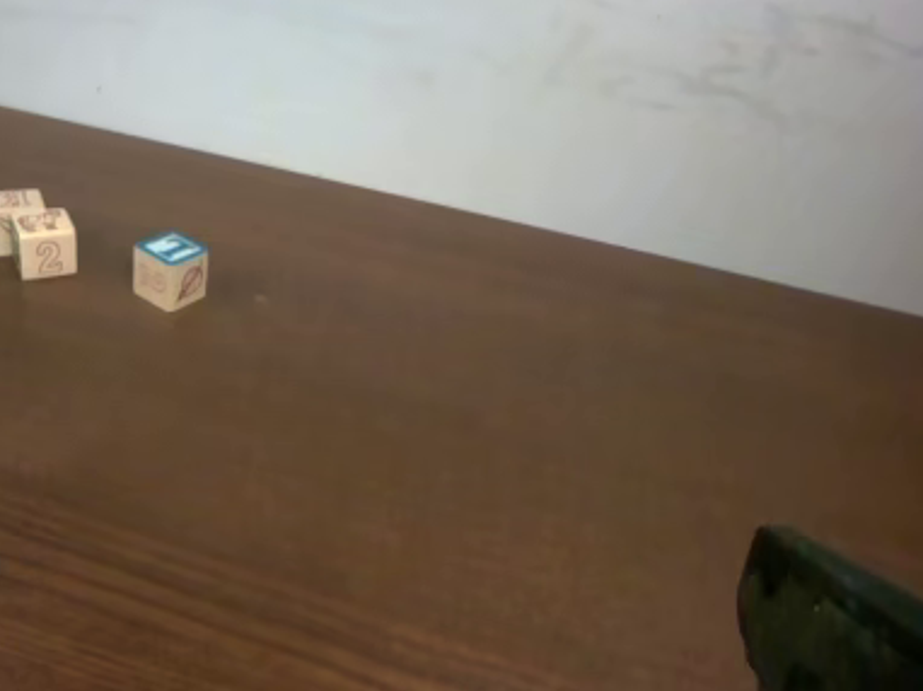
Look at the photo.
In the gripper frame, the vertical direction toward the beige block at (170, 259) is down.
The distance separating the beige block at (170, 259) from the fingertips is 0.357 m.
